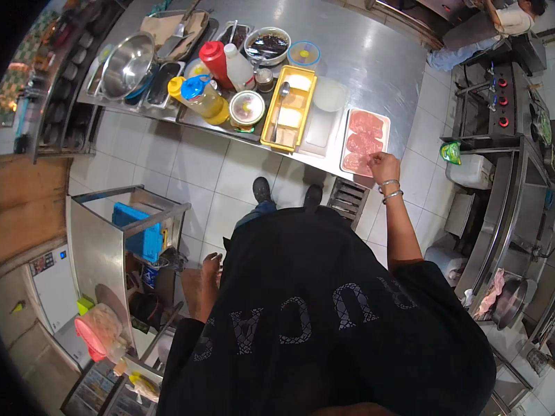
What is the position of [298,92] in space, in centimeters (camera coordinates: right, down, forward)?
(5.8, -36.4, 59.9)

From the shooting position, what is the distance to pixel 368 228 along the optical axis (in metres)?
1.40

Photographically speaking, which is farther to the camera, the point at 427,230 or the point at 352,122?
the point at 427,230

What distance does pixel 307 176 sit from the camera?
140.6cm

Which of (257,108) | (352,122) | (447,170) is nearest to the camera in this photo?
(257,108)

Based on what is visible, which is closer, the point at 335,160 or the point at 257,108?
the point at 257,108

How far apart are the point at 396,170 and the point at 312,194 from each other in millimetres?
914

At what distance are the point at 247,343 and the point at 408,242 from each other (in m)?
0.41

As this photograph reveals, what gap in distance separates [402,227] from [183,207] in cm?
130.0

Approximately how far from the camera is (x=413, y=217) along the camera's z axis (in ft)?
4.65

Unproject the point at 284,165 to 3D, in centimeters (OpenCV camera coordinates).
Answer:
(4.6, -28.1, 139.5)

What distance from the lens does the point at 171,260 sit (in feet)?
4.51

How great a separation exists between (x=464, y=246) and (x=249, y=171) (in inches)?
69.30

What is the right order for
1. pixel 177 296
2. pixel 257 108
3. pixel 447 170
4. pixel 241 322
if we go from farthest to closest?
pixel 177 296 > pixel 447 170 > pixel 257 108 > pixel 241 322

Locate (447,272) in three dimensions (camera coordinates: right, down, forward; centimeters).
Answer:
(118.0, 46.2, 109.9)

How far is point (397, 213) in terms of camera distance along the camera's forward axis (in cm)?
45.4

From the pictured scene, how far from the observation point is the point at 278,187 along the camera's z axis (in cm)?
145.9

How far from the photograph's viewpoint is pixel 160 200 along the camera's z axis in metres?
1.41

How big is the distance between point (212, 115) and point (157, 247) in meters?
0.94

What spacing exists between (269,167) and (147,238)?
0.91 metres

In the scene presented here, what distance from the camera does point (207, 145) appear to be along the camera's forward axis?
4.494 feet

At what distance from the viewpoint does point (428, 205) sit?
54.02 inches

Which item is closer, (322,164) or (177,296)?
(322,164)
